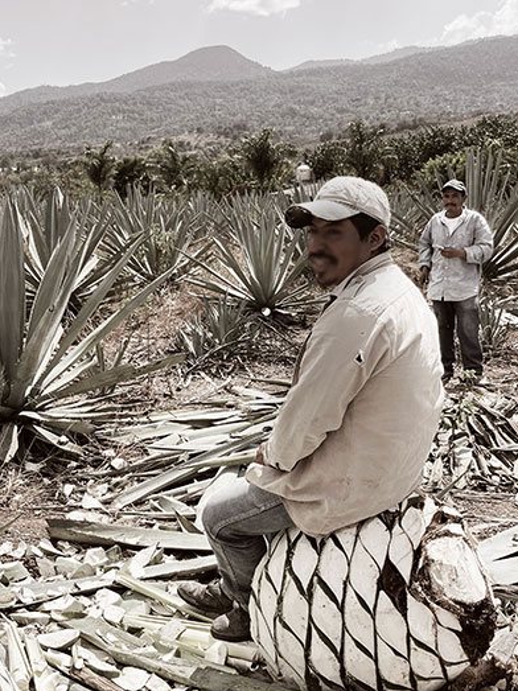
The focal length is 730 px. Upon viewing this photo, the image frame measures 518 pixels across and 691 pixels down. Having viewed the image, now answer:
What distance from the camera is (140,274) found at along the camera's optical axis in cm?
832

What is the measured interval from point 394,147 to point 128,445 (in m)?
42.3

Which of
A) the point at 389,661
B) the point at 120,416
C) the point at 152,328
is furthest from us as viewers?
the point at 152,328

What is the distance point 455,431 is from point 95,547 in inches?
76.8

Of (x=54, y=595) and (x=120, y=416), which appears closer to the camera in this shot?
(x=54, y=595)

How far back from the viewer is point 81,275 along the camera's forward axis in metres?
5.55

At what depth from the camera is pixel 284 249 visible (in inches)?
312

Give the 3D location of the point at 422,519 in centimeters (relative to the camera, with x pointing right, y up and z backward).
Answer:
(43, -46, -192)

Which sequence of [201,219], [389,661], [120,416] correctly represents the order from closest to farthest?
[389,661], [120,416], [201,219]

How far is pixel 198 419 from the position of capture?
4.15 metres

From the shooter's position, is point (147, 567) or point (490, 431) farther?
point (490, 431)

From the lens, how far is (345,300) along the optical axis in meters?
1.81

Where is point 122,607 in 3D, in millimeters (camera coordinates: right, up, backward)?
(-462, -884, -2438)

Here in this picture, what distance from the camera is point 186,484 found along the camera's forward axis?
11.4 feet

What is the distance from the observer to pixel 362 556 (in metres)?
1.87

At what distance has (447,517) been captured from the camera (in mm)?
2017

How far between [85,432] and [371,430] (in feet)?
7.67

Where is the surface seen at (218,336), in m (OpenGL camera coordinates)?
(-0.31, 0.07, -5.63)

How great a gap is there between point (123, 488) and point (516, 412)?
2192 mm

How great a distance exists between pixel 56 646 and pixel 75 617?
0.17 m

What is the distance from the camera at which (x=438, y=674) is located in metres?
1.82

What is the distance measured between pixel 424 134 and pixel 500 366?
132ft
